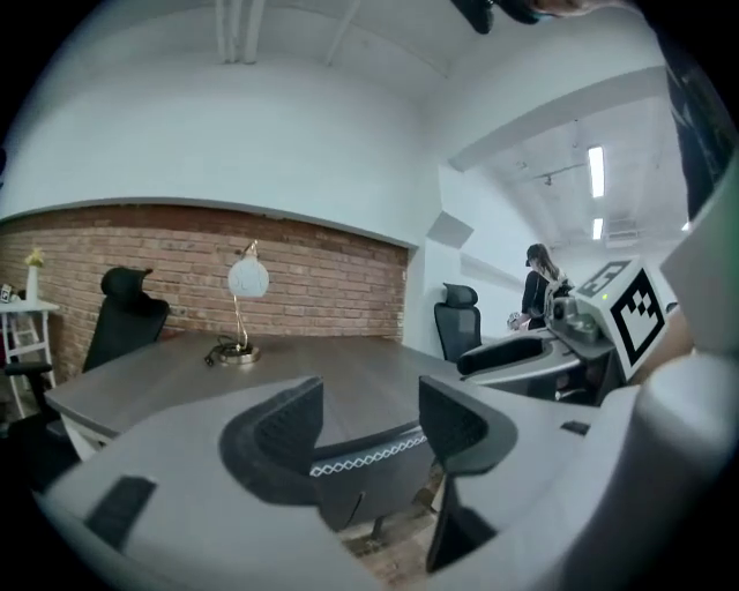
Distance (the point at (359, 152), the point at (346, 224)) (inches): 22
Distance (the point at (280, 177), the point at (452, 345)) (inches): 54
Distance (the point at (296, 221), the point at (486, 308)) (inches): 83
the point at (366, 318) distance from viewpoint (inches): 44
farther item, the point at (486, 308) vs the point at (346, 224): point at (486, 308)
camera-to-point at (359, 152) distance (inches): 38
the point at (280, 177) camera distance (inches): 30
